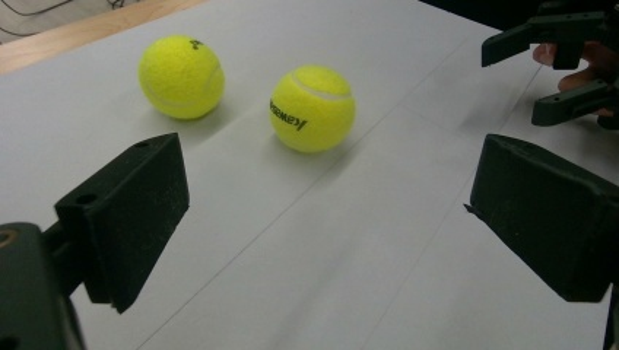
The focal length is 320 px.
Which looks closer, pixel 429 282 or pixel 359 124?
pixel 429 282

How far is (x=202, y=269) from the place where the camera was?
195 mm

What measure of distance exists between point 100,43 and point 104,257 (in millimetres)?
369

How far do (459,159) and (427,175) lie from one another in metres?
0.039

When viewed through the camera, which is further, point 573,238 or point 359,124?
point 359,124

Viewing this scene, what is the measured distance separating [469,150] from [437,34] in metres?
0.218

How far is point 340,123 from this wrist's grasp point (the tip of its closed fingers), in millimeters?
126

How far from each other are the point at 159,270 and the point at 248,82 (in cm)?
19.8

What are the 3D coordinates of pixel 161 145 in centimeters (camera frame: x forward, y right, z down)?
(8.4, -3.9, -0.8)

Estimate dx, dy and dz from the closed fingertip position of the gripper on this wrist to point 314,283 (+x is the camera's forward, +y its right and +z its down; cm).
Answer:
(8.9, -0.1, 7.2)

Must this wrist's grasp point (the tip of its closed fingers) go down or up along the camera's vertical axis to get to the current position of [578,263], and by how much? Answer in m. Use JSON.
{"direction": "down", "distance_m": 0.023}

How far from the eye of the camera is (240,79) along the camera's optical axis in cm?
31.8

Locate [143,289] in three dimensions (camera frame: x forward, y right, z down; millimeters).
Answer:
(185, -97, 67)

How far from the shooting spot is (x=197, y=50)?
24.2 cm

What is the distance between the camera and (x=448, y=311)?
194 mm

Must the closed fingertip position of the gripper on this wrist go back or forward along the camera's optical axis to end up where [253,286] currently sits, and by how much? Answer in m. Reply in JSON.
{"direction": "forward", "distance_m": 0.084}

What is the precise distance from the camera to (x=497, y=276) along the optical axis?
0.211 m

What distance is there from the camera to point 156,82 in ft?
0.766

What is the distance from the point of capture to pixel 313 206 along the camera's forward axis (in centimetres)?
23.2

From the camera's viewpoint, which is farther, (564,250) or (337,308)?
(337,308)

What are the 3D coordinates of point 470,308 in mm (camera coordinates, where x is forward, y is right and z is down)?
(196, 101, 83)

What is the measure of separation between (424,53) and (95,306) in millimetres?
404

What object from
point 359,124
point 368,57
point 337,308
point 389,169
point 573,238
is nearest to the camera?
point 573,238

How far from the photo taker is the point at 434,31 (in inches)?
16.84

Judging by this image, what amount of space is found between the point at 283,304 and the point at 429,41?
375mm

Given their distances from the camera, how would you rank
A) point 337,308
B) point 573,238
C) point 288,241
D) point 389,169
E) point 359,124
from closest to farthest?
point 573,238
point 337,308
point 288,241
point 389,169
point 359,124

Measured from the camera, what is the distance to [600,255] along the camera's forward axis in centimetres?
6.3
